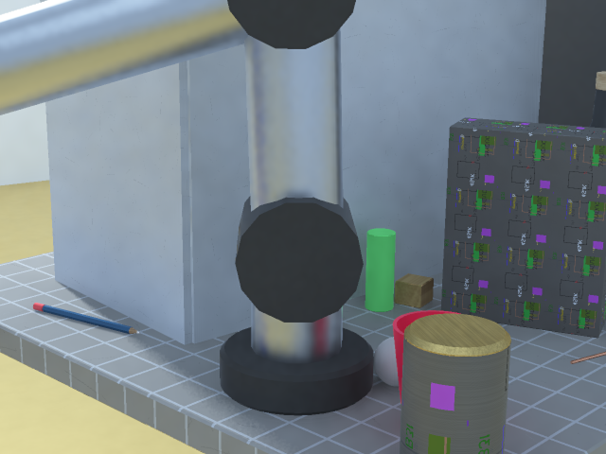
Depth-wise, which is further back, the surface at [45, 247] or the pencil at [84, 319]? The surface at [45, 247], it's more distant.
Depth-wise, which is further back, the surface at [359, 130] or the surface at [237, 349]? The surface at [359, 130], it's more distant.
Say how much deeper the surface at [548, 112] sits than the cylinder at [380, 270]. Answer in millimetres. Looks like 444 millimetres.
What's the z-distance of the block at [414, 290] from the camera (millimetres)? Close to 1110 millimetres.
In this picture, how far from the camera is the surface at [577, 254] (millimetres)? Close to 1022 millimetres.
